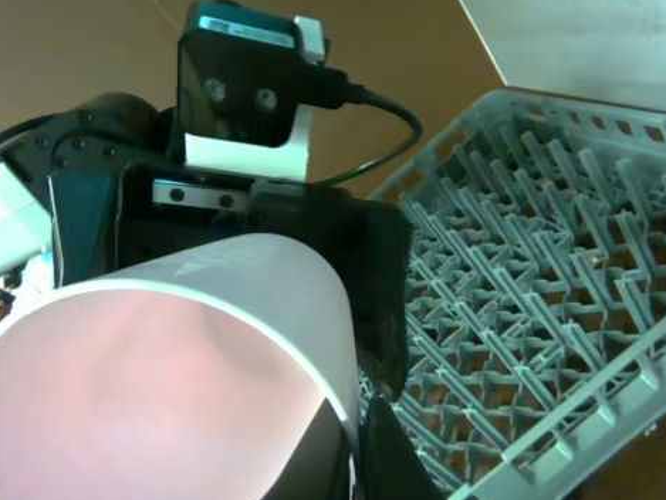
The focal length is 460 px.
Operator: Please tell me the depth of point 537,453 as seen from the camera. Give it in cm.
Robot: 33.4
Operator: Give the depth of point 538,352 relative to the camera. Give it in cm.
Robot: 45.7
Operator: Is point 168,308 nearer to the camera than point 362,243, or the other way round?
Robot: point 168,308
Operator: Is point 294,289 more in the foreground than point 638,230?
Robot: yes
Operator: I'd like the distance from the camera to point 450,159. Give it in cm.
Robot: 72.1
